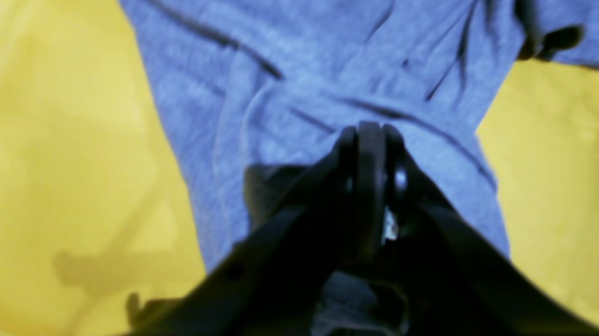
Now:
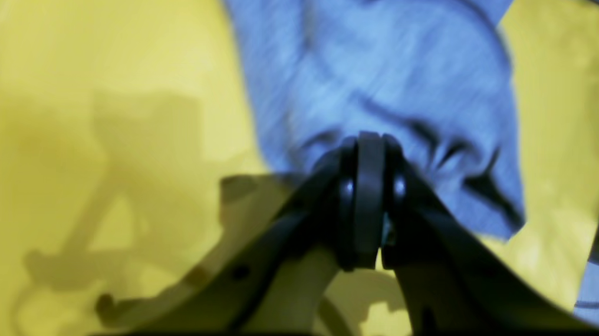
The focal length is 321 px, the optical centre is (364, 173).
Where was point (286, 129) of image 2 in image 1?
hidden
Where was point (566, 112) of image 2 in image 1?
[573, 197]
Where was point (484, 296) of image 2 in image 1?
on the gripper
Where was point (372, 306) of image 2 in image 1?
out of view
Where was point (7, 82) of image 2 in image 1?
out of view
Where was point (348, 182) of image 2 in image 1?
on the gripper
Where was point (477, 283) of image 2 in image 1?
on the gripper
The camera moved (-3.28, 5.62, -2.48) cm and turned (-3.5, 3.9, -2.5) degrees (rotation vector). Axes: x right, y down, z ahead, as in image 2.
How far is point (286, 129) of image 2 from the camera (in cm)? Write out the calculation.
Same point in image 1: hidden, so can't triangulate
Depth ≈ 15.7 cm
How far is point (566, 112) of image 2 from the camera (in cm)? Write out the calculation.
Same point in image 1: (573, 197)
Lens distortion: small
Corrected for the turn = (573, 197) rotated by (3.5, -3.9, 2.5) degrees = (542, 185)
Parallax in y = 185 − 112 = 73 px
Pixels from centre = 185 − 173 = 12 px
Depth = (focal length × move down − pixels from centre × move ahead) / parallax = (321 × 5.62 − 12 × (-2.48)) / 73 = (1804.02 − (-29.76)) / 73 = 1833.78 / 73 = 25.1 cm
